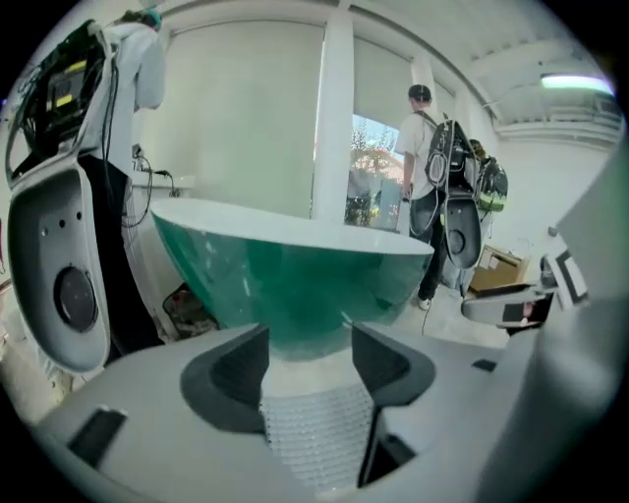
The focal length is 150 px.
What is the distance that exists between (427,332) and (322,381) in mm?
734

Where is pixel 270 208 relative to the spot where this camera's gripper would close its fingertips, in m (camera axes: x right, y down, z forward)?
(-0.312, -0.368, 0.929)

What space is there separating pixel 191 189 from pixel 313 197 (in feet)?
2.691

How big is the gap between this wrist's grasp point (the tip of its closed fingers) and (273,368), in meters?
0.650

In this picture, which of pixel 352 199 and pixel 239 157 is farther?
pixel 352 199

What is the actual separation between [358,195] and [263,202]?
0.866m

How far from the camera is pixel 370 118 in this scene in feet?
3.092

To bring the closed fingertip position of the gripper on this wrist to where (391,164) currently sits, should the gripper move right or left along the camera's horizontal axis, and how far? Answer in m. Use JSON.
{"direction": "right", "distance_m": 0.731}

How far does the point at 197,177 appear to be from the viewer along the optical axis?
83.0 centimetres

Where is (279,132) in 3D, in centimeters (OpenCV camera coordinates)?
(-22.8, -83.7, 85.8)

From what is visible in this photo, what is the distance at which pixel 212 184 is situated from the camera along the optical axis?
2.879 feet

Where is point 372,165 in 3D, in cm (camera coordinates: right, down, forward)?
(54.3, -77.3, 116.4)

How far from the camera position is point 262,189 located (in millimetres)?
978

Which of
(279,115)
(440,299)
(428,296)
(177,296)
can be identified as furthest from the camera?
(440,299)

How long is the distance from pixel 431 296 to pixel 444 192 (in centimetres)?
76.2

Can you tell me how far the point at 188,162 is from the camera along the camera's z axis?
0.775 meters

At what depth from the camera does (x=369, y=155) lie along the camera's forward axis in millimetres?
1110

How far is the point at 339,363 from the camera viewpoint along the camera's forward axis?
57.9 cm

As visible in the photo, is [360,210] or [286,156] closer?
[286,156]

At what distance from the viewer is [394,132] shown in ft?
3.323

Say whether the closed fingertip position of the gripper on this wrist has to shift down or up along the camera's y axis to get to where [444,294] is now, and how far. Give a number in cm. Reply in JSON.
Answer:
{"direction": "down", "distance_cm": 36.7}

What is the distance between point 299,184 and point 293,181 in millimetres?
48

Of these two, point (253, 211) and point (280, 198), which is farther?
point (280, 198)

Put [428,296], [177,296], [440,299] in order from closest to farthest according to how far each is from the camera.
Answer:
[177,296], [428,296], [440,299]

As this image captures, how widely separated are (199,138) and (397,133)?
161.7 cm

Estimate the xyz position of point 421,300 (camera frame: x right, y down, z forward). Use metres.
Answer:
(0.845, 0.378, 0.971)

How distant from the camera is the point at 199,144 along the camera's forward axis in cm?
75.3
